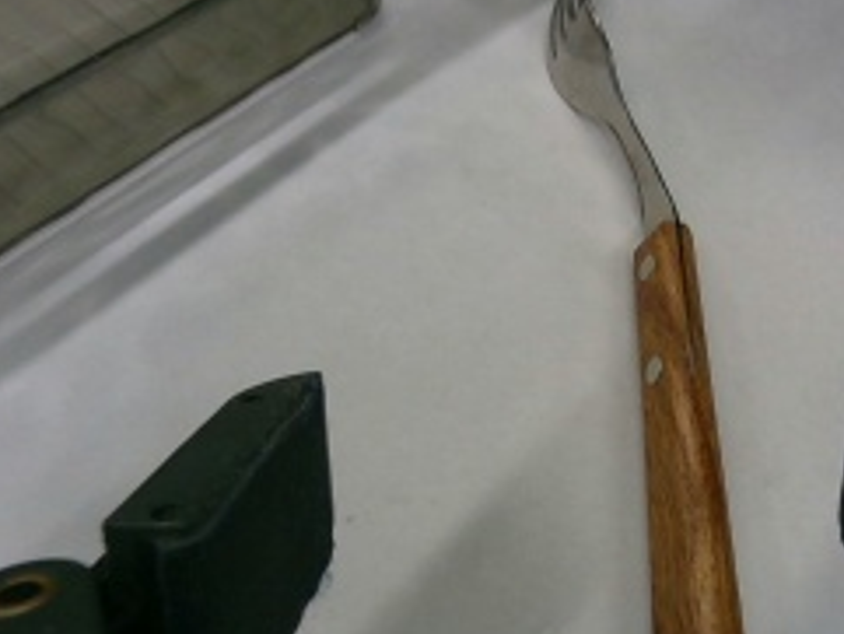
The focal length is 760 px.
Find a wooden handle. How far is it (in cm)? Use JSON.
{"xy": [695, 593], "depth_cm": 13.0}
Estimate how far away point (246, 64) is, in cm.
18.3
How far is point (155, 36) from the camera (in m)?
0.158
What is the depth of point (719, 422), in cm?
16.4
